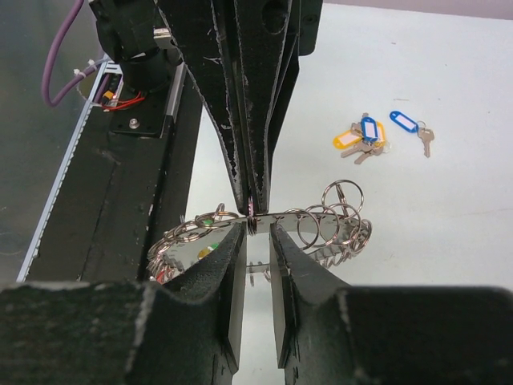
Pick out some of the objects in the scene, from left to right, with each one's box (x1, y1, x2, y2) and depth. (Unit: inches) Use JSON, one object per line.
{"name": "yellow key tag", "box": [333, 130, 362, 150], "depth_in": 18.0}
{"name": "silver key", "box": [341, 141, 374, 158], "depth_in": 17.9}
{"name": "silver key", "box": [351, 123, 363, 136], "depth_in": 18.3}
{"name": "silver key", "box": [354, 147, 384, 164], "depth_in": 17.8}
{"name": "blue key tag", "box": [361, 117, 379, 143], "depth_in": 18.3}
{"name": "yellow key tag", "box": [374, 122, 387, 147], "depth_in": 18.1}
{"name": "blue key tag", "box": [390, 111, 418, 133], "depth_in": 19.0}
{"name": "silver key", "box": [418, 128, 434, 158], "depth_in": 18.6}

